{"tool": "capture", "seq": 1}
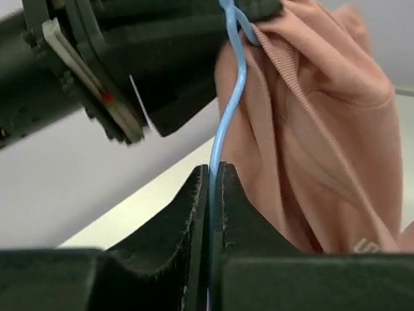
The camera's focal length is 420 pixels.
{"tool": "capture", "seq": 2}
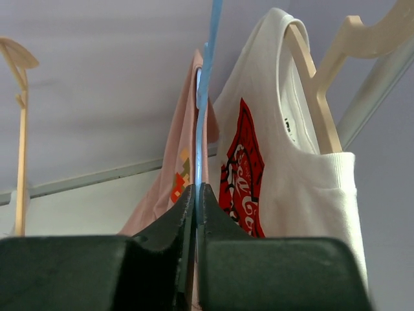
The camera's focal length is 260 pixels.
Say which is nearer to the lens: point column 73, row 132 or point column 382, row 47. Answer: point column 382, row 47
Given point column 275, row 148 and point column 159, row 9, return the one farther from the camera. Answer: point column 159, row 9
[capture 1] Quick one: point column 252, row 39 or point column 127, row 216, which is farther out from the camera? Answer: point column 127, row 216
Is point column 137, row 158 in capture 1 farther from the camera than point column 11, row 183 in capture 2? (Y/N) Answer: Y
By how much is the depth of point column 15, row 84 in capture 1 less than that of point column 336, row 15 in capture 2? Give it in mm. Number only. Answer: 149
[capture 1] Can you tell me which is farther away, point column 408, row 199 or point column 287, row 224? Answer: point column 408, row 199
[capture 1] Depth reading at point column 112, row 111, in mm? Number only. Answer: 196
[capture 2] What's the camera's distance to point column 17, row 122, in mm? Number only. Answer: 448
